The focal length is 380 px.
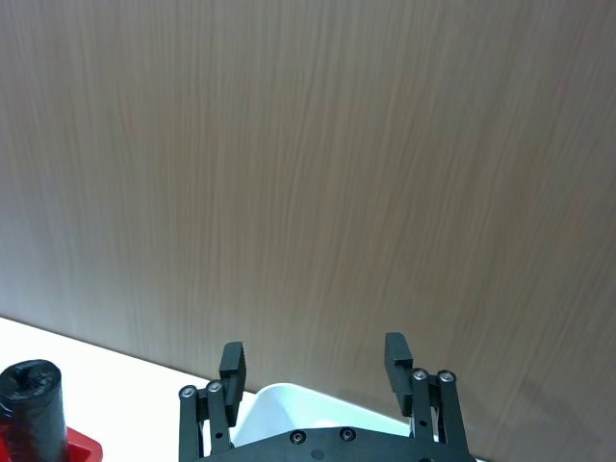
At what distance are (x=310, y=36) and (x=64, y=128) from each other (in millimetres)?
293

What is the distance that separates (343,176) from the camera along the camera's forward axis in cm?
36.2

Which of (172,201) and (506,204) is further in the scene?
(172,201)

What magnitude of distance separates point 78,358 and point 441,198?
1.699ft

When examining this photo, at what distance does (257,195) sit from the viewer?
0.392 meters

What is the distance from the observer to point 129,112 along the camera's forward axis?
0.391m

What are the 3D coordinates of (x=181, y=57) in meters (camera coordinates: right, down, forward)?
(-0.118, -0.164, 0.355)

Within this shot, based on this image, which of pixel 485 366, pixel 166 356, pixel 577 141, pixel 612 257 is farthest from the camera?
pixel 166 356

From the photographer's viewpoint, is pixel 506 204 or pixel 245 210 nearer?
pixel 506 204

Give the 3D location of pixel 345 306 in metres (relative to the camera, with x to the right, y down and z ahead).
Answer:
(0.043, 0.083, 0.419)

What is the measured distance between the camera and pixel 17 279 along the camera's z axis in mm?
535

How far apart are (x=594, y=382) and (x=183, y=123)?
48.9 centimetres

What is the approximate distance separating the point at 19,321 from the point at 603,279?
2.447 ft

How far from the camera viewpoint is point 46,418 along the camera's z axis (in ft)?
0.943

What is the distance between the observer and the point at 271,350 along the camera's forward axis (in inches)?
18.52

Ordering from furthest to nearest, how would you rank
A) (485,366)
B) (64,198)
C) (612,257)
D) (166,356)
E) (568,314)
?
1. (166,356)
2. (64,198)
3. (485,366)
4. (568,314)
5. (612,257)

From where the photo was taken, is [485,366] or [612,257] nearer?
[612,257]

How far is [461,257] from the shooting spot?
1.194 feet

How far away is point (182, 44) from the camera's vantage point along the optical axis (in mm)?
350

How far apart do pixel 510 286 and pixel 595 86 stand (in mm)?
182

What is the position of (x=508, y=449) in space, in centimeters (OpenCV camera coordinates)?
(23.6, 25.4, 43.8)

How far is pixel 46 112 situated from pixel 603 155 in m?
0.542

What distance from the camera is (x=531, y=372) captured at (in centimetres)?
39.2
